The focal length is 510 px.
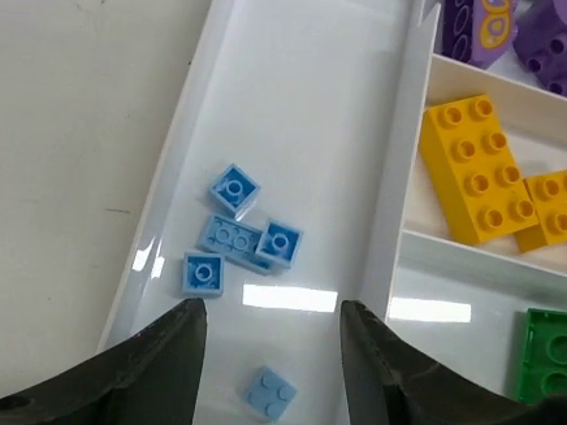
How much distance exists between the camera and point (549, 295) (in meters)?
0.22

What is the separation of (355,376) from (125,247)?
0.419 ft

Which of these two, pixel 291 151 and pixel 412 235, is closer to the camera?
pixel 412 235

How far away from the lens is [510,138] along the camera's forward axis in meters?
0.25

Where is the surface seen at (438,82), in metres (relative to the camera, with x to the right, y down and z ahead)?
(0.069, -0.058, 0.230)

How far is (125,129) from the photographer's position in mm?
227

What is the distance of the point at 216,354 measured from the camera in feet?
0.67

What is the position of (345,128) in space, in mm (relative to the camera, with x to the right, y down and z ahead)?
(29, -39, 241)

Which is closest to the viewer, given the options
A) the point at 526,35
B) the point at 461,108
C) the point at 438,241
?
the point at 438,241

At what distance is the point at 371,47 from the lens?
0.26 meters

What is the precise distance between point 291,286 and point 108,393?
0.460 ft

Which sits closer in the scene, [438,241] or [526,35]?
[438,241]

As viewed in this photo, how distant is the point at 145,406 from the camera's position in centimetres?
8.8

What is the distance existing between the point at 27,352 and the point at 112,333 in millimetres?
48

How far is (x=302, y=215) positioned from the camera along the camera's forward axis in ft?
0.74

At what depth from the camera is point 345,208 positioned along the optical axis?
229 mm

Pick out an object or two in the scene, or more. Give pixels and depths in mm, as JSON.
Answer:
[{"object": "pale blue bricks", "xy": [238, 238], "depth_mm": 215}, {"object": "white tray", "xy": [323, 79], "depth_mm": 247}]

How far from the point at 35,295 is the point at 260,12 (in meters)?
0.16
